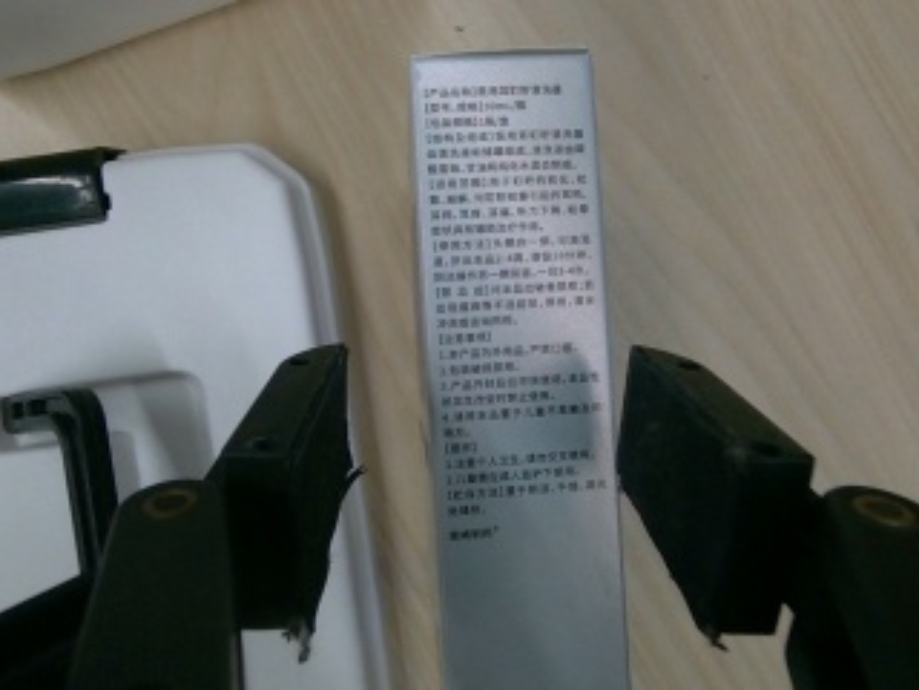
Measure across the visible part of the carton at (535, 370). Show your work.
Real span ≈ 3.5 cm
Endpoints: (425, 375), (611, 367)
Span in the image = √((611 − 425)² + (375 − 367)²) = 186 px
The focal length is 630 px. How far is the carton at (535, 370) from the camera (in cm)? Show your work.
Distance from the camera = focal length × real span ÷ span in the image = 630 × 3.5 ÷ 186 = 11.9 cm
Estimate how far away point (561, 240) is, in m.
0.119
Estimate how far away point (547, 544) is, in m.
0.117
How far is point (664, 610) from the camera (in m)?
0.205
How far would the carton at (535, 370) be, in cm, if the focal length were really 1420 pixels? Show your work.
Distance from the camera = focal length × real span ÷ span in the image = 1420 × 3.5 ÷ 186 = 26.7 cm
